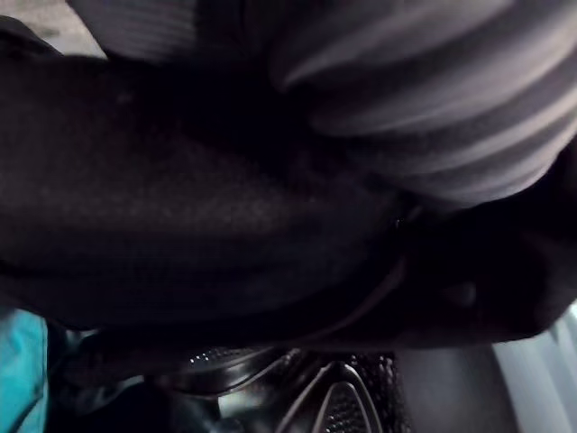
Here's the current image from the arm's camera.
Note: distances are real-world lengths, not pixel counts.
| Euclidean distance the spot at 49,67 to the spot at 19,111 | 0.014 meters |
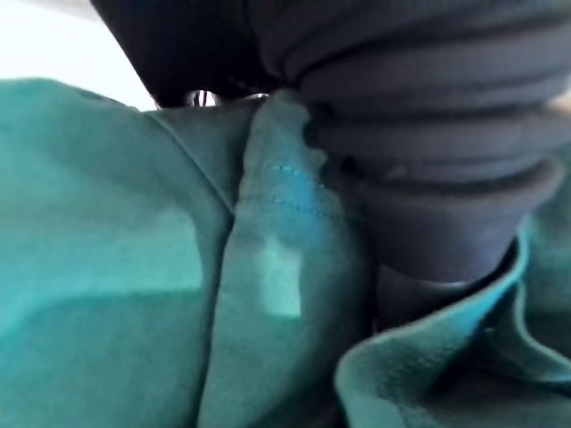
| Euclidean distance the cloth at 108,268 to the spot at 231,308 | 0.028 meters |
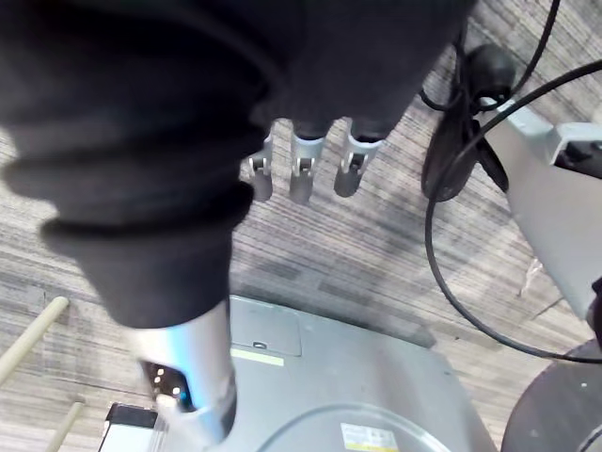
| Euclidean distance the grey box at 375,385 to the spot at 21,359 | 0.629 meters |
